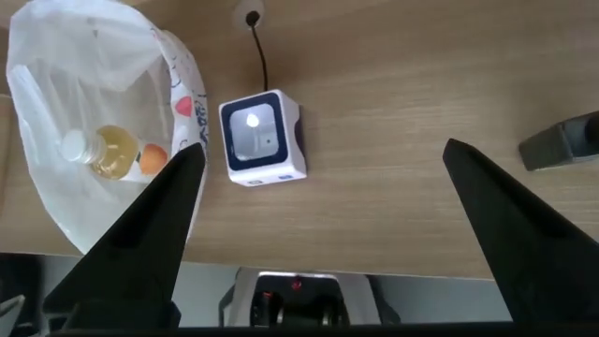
Question: More than 10 centimetres between the camera and the surface at 503,137?
Answer: Yes.

Question: What depth would a depth sensor at the camera report for the surface at 402,183 in cm?
Answer: Seen from the camera, the surface at 402,183 lies at a depth of 37.9 centimetres.

Question: How far back from the lens is the surface at 357,124 in cm?
Answer: By my estimate, the surface at 357,124 is 40.8 centimetres from the camera.

Question: Camera distance of the surface at 565,49 in cm?
Answer: The z-distance from the camera to the surface at 565,49 is 34.0 centimetres.

